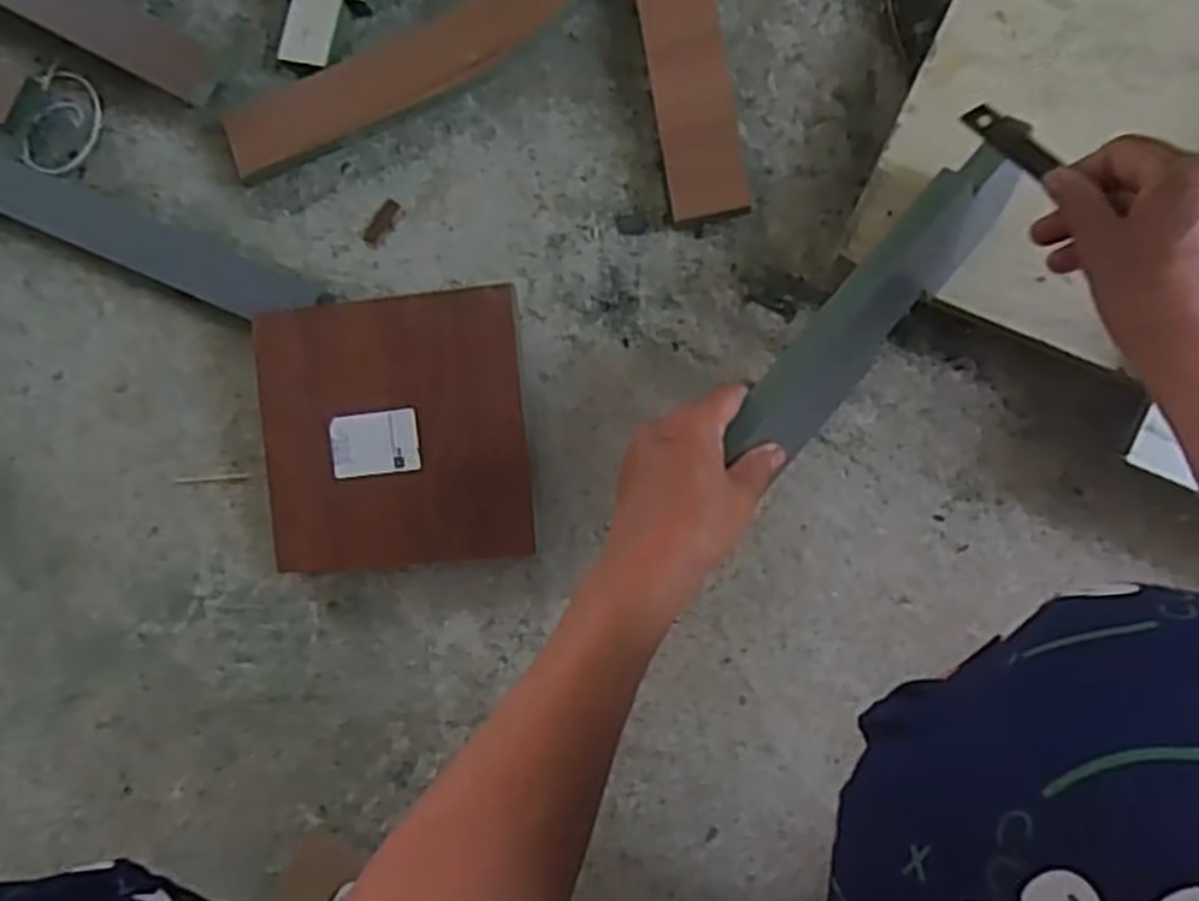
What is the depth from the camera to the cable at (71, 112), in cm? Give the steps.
Opposite edges: (75, 72), (52, 176)
Real span parallel to the image plane ~ 7.9 cm
Span in the image = sqrt((75 - 52)**2 + (176 - 72)**2) = 107 px
Focal length ~ 930 px
Depth = focal length * real span / span in the image = 930 * 7.9 / 107 = 68.7 cm
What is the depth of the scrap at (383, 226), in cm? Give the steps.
Opposite edges: (396, 201), (368, 245)
Real span parallel to the image plane ~ 3.6 cm
Span in the image = sqrt((396 - 368)**2 + (245 - 201)**2) = 52 px
Depth = focal length * real span / span in the image = 930 * 3.6 / 52 = 64.4 cm
